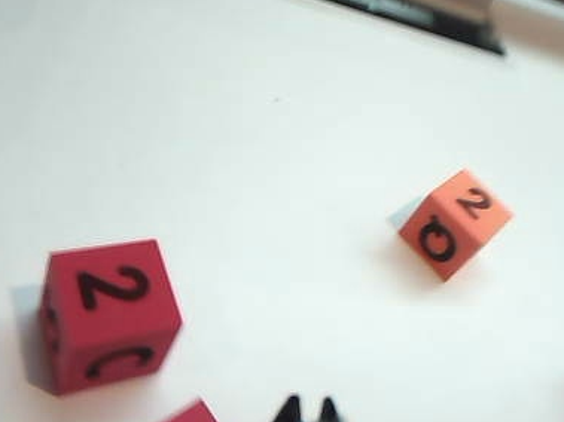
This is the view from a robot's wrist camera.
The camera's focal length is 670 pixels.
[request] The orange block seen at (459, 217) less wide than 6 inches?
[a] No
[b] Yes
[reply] b
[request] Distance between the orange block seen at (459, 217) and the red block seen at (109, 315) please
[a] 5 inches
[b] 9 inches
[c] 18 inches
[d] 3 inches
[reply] b
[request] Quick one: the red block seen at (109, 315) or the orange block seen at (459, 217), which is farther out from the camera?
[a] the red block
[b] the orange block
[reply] b
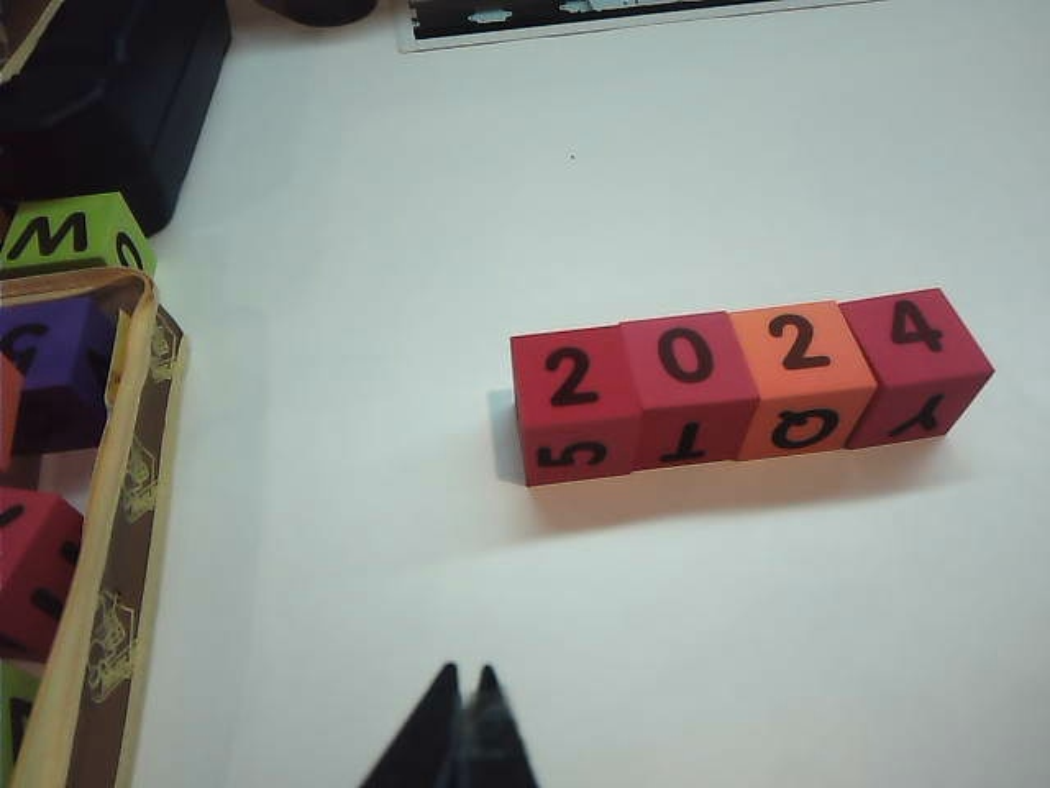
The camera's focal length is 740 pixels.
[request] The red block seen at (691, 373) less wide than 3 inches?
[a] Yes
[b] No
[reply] a
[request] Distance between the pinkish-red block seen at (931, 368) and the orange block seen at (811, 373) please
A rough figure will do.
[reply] 2 inches.
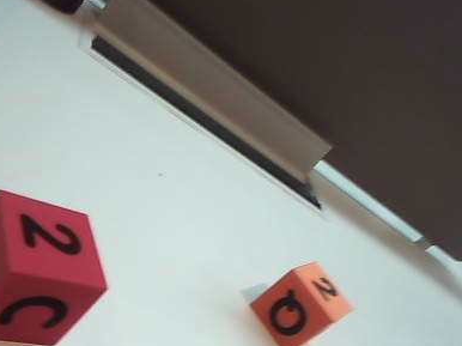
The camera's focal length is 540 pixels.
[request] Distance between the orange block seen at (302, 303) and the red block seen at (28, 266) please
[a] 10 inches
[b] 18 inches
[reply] a
